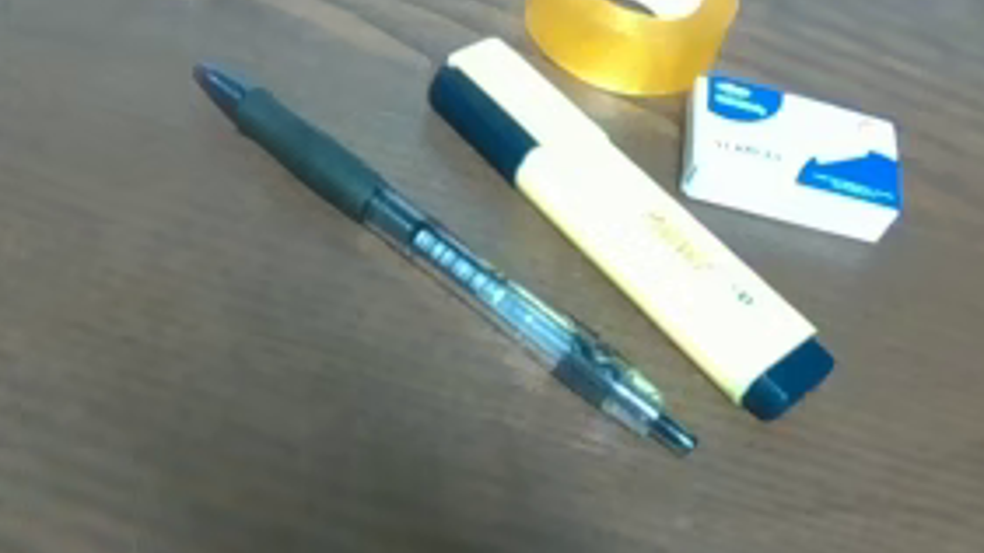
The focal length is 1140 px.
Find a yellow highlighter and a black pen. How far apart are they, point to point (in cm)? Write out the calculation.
Yellow highlighter: at (660, 253), depth ≈ 25.5 cm
Black pen: at (334, 173), depth ≈ 25.4 cm
Difference in the image plane ≈ 7.5 cm
Depth difference = 25.5 - 25.4 = 0.1 cm
Straight-line distance = √(difference in the image plane² + depth difference²) = √(7.5² + 0.1²) = 7.5 cm
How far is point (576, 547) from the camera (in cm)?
22.5
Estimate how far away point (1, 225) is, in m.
0.239
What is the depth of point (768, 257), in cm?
28.1
